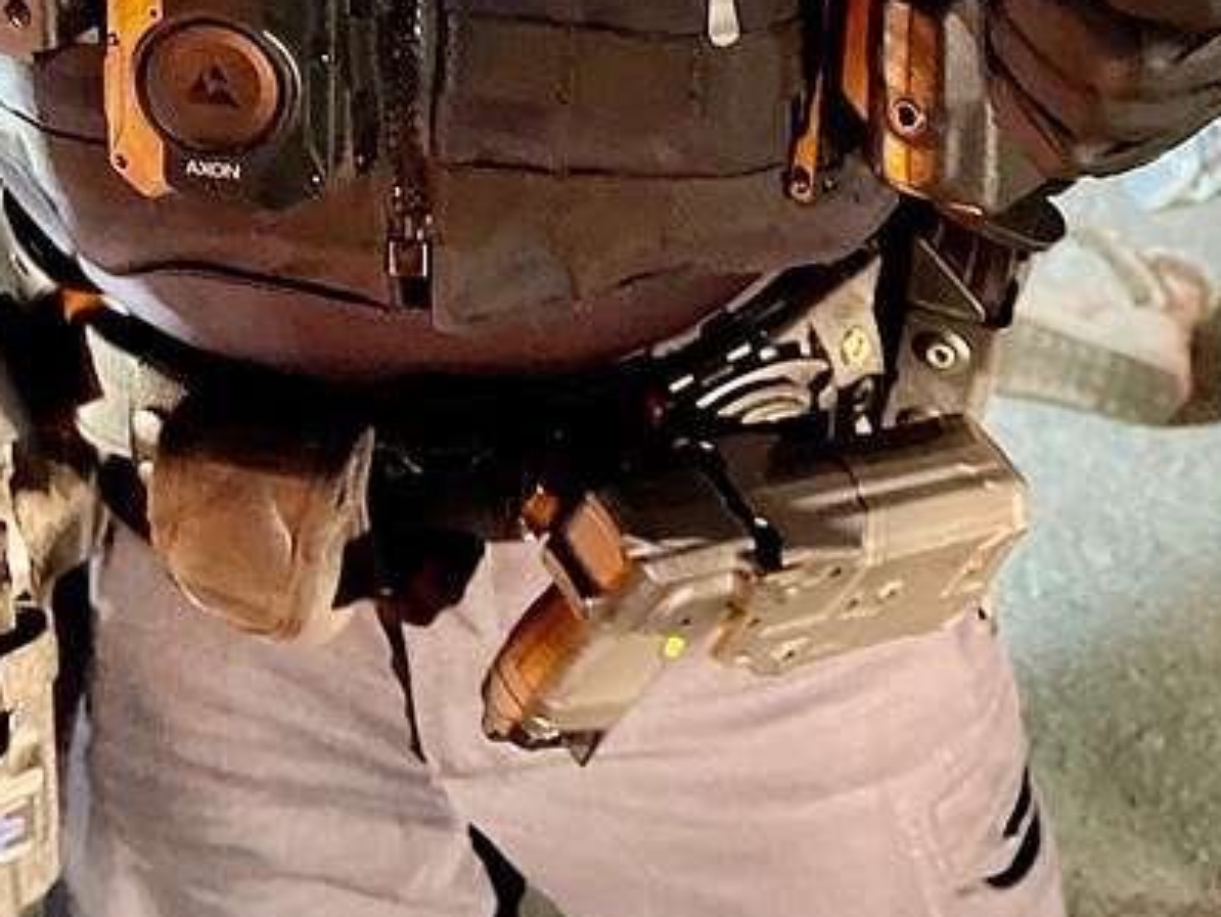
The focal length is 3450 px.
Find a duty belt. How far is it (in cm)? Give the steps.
Pixel: (498, 418)
Edges: (75, 381), (958, 391)
Size in the image = √((958 − 75)² + (391 − 381)²) = 883 px
True size ≈ 30.3 cm
Depth = focal length × true size ÷ size in the image = 3450 × 30.3 ÷ 883 = 118.4 cm
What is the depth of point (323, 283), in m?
1.152
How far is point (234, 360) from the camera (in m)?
1.199
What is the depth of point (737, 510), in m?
1.149
